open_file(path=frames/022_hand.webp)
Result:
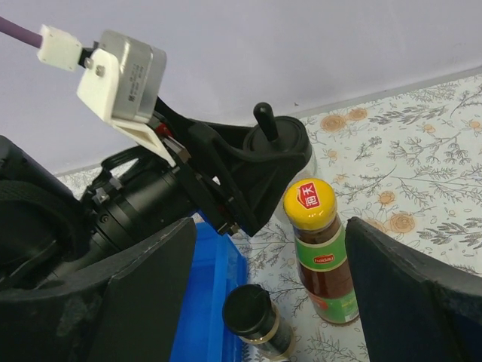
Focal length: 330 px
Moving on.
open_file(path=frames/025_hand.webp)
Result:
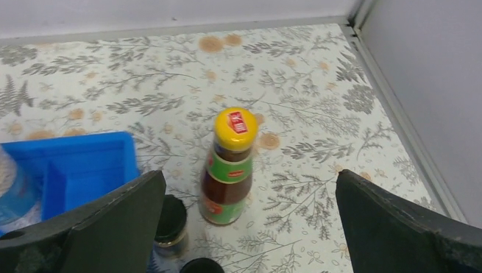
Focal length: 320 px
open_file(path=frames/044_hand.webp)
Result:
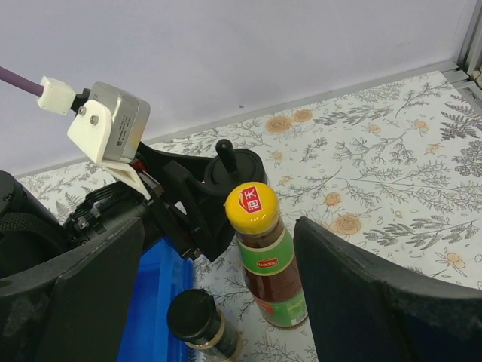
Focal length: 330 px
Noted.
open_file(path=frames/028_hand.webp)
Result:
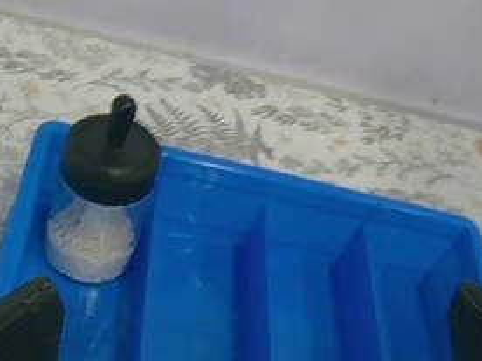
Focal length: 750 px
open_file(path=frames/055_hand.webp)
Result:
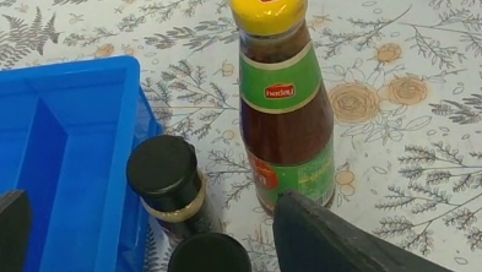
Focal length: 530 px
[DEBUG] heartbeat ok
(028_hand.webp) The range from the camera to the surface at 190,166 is 54.7 centimetres.
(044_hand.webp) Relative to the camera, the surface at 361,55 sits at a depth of 52.4 centimetres.
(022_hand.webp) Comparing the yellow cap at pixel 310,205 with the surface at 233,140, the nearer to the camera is the yellow cap at pixel 310,205.
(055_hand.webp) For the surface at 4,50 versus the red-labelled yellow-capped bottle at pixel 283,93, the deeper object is the surface at 4,50.
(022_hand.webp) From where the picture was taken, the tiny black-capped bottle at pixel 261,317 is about 24.8 centimetres away.
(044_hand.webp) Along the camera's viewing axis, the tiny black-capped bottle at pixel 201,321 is 24.6 centimetres out.
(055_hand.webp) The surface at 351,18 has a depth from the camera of 47.5 centimetres.
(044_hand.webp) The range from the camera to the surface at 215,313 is 25.2 centimetres.
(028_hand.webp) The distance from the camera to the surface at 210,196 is 56.9 centimetres.
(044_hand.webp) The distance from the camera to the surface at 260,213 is 19.5 centimetres.
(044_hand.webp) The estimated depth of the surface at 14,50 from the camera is 44.1 centimetres.
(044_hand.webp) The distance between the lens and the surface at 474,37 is 50.2 centimetres.
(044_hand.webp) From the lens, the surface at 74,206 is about 50.8 centimetres away.
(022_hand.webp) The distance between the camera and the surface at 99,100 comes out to 18.0 centimetres.
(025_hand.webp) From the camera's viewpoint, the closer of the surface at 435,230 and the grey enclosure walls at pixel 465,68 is the surface at 435,230.
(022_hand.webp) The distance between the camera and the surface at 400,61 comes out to 49.6 centimetres.
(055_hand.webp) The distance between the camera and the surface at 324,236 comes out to 11.0 centimetres.
